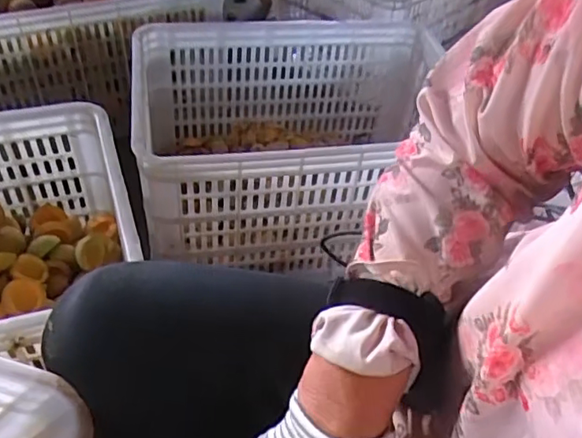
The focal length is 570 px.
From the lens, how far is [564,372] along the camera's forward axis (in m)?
0.258

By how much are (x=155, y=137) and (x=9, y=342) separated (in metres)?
0.565

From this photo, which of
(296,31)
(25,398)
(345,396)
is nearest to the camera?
(345,396)

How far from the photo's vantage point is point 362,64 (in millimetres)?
1091

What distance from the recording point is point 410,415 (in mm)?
387

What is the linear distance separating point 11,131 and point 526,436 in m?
0.711

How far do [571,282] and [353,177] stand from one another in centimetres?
56.4

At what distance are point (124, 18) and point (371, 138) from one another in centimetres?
53.1

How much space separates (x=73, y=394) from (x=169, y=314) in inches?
4.21

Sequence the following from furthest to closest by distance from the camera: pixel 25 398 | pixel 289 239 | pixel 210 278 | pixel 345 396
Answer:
pixel 289 239
pixel 210 278
pixel 25 398
pixel 345 396

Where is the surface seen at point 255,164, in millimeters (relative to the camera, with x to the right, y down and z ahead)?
(-46, -69, 733)

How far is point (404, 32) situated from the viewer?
1.059 meters

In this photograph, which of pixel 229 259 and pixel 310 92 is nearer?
pixel 229 259

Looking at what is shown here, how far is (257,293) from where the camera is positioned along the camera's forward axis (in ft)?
1.665

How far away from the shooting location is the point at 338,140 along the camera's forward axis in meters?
1.182

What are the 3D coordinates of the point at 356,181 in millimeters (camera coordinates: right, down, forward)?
(92, -52, 813)

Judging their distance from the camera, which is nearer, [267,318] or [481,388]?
[481,388]

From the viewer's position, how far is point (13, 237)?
789 millimetres

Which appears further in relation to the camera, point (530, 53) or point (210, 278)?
point (210, 278)

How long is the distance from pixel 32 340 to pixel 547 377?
0.477 meters

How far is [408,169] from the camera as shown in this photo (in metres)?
0.381

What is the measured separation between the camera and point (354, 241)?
904 mm

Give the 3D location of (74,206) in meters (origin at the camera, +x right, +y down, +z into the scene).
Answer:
(-0.328, -0.019, 0.872)
